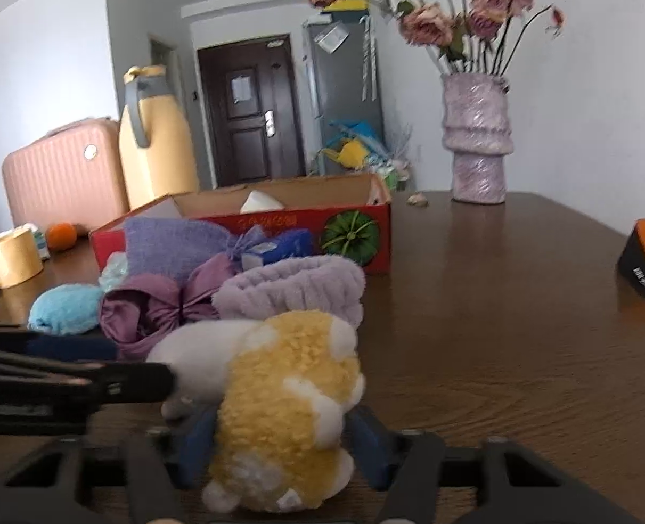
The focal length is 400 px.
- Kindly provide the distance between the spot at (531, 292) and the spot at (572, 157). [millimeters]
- 507 mm
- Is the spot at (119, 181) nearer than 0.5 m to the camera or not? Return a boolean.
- False
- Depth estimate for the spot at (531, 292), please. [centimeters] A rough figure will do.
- Its depth is about 33 cm.
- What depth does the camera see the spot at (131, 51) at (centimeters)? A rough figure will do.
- Depth: 279 cm.
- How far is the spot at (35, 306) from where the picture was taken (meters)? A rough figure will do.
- I'd say 0.30 m.
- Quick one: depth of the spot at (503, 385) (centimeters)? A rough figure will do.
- 21 cm from the camera.
